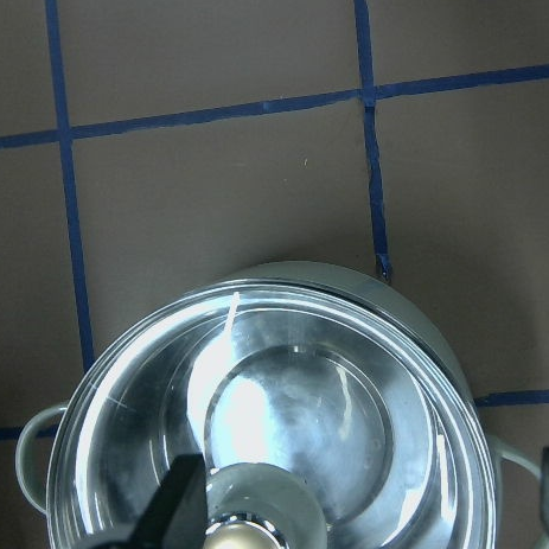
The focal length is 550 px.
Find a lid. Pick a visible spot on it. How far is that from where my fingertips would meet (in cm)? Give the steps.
Where the fingertips would meet: pixel (369, 463), depth ≈ 16.0 cm
Lid: pixel (276, 374), depth ≈ 39.1 cm
Ahead = object depth - fingertip depth = 39.1 - 16.0 = 23.1 cm
Right of the fingertips ≈ -4.8 cm
Down from the fingertips ≈ 2.0 cm
Distance = √(ahead² + right² + down²) = √(23.1² + (-4.8)² + 2.0²) = 23.7 cm
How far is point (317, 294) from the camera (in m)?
0.29
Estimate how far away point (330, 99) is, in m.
0.42
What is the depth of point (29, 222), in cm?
44.7
